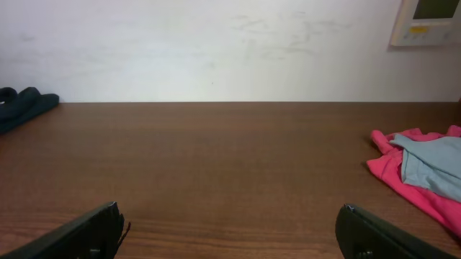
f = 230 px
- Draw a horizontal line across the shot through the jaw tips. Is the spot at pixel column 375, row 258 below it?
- yes
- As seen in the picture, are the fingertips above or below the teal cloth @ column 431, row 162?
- below
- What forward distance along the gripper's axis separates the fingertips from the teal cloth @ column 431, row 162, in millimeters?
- about 226 mm
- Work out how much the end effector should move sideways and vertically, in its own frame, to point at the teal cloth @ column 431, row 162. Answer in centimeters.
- 30.4 cm to the right and 12.0 cm down
